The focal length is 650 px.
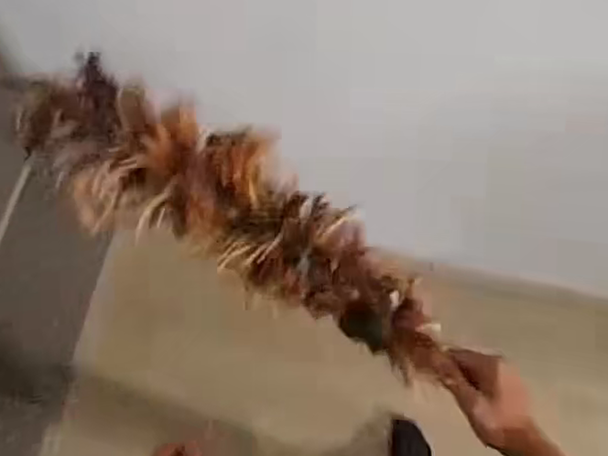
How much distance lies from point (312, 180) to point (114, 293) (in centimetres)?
78.7

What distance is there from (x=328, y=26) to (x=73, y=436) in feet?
3.655

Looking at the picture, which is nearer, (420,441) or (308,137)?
(308,137)

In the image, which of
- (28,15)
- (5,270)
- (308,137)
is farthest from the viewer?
(5,270)

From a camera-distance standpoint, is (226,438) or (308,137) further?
(226,438)

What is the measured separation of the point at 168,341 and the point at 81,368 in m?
0.206

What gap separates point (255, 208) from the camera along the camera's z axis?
2.016 feet

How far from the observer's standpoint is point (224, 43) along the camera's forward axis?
88.4 centimetres

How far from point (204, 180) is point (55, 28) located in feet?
1.186

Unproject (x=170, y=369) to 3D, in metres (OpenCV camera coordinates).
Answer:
(-0.327, 0.348, 1.585)

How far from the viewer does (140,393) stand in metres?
1.551

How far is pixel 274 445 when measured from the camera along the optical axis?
1.613m

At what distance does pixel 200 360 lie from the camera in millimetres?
1603

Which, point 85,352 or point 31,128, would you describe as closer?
point 31,128

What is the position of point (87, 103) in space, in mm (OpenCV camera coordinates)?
(-195, -112, 583)

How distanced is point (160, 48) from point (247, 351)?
94.0cm

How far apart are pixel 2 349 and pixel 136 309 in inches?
12.12

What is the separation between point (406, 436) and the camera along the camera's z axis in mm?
1608

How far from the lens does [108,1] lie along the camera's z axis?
0.816 m

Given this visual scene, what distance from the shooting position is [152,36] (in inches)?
33.71

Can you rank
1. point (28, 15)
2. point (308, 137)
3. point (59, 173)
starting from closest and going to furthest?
1. point (59, 173)
2. point (28, 15)
3. point (308, 137)

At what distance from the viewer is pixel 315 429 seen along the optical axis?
162.4 cm

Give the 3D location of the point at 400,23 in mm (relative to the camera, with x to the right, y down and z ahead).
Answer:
(129, -273, 863)
